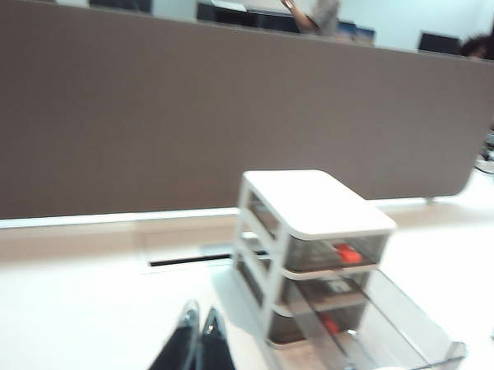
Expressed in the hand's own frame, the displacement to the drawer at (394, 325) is 18.1 cm right, 27.0 cm down and 22.0 cm forward.
